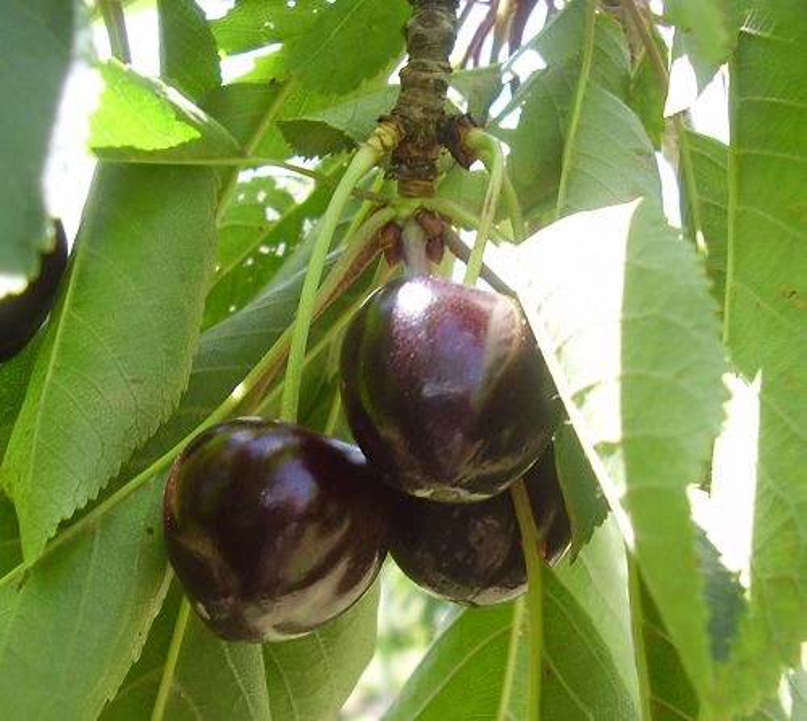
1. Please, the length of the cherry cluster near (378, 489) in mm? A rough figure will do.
roughly 44 millimeters
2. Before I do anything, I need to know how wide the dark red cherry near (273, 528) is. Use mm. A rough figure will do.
roughly 24 millimeters
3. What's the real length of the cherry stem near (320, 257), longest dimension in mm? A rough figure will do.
roughly 36 millimeters
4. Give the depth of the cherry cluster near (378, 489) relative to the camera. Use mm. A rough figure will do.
roughly 227 millimeters
